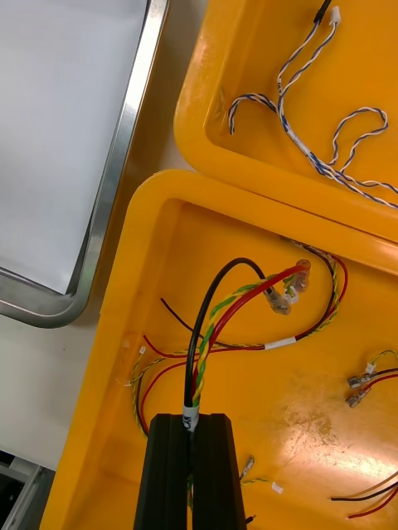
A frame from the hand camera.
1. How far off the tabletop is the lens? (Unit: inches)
The camera is at 9.2 inches.
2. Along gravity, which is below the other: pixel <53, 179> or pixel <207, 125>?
It's pixel <53, 179>.
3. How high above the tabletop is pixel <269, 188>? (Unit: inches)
Its height is 2.4 inches.
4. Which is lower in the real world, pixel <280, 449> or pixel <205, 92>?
Pixel <280, 449> is lower.
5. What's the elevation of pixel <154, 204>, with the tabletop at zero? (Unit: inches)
Its height is 2.5 inches.
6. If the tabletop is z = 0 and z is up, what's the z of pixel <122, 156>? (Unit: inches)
It's 1.1 inches up.
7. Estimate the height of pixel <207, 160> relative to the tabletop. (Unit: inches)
Its height is 2.5 inches.
